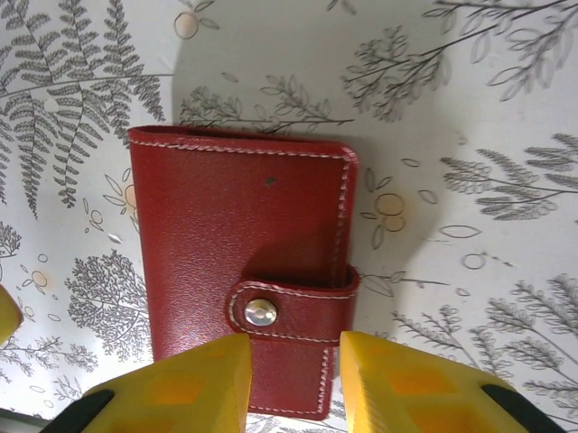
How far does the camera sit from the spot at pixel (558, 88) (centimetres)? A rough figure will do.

~9 cm

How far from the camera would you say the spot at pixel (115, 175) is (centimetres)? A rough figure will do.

~14 cm

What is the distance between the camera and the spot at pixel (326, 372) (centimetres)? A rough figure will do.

~12 cm

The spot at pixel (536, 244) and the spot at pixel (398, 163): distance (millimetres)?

~48 mm

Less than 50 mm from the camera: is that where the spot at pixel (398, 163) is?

no

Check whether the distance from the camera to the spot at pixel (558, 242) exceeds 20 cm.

no

